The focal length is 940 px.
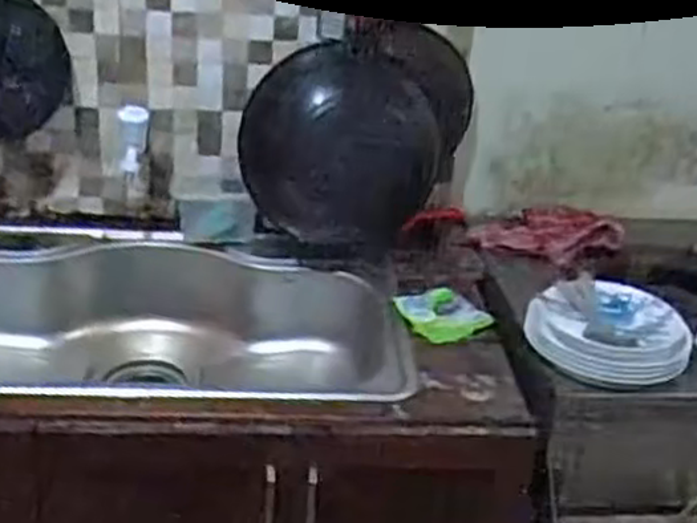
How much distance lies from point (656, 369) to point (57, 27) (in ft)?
3.613

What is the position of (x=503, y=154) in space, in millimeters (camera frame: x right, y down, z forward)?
(284, -196, 1731)

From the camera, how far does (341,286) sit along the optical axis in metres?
1.632

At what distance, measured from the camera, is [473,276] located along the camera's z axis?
5.164ft

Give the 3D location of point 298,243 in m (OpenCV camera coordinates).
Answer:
(-0.088, -0.031, 1.641)

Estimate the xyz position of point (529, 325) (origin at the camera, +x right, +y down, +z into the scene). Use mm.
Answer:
(263, 94, 1377)

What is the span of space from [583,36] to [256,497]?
3.231 ft

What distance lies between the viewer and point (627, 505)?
4.433ft

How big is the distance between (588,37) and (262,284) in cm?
72.2

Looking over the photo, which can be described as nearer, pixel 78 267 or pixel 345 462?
pixel 345 462

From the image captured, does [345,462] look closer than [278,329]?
Yes

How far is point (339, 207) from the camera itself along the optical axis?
5.293 feet

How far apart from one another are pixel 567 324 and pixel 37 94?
0.966 meters

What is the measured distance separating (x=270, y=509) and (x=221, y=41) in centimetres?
80.2

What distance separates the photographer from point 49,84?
161.2 centimetres

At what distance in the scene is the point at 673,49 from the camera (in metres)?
1.681

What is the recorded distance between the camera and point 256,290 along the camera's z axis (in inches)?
65.62

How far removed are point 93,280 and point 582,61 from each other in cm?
95.2

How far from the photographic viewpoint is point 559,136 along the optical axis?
5.687ft

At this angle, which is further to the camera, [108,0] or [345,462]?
[108,0]

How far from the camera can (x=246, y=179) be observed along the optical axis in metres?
1.632
